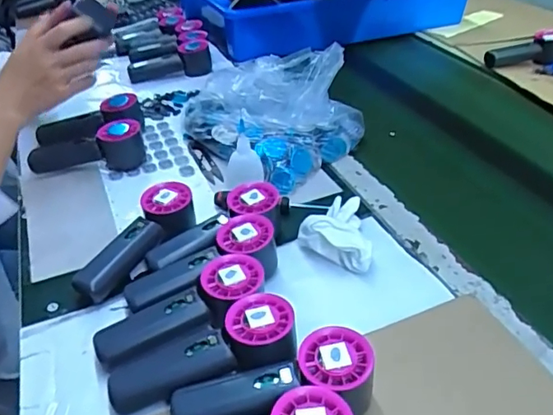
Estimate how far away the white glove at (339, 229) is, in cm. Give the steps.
Endpoints: (354, 196), (354, 273)
Actual span ≈ 8.5 cm
Apparent span = 273 - 196 = 77 px
Focal length ≈ 520 px
Depth = focal length · actual span / apparent span = 520 · 8.5 / 77 = 57.4 cm
